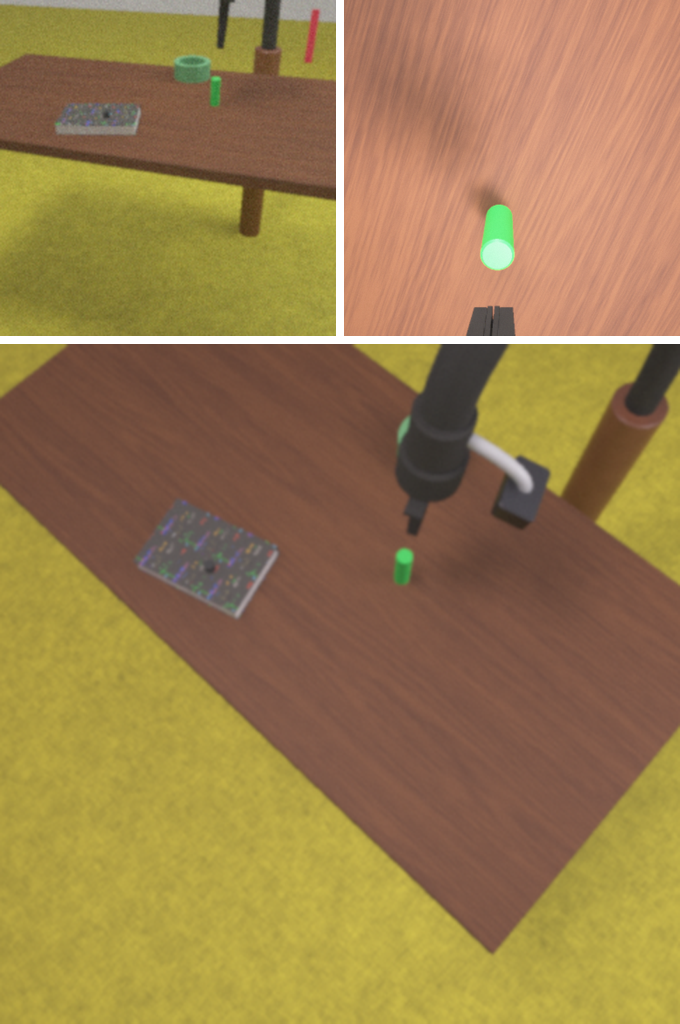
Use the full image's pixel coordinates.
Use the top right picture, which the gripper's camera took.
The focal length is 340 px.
Q1. Let me know the depth of the cylinder.
a) 17 in
b) 9 in
A1. b)

